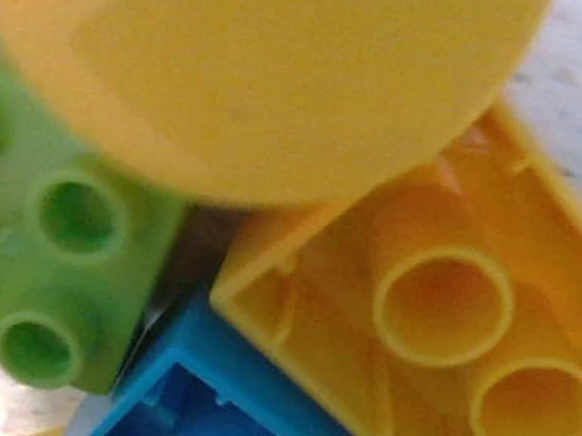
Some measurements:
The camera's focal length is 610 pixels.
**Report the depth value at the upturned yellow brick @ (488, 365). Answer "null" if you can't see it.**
0.056 meters

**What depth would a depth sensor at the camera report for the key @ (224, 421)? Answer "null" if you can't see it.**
null

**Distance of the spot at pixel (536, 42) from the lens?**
0.067 meters

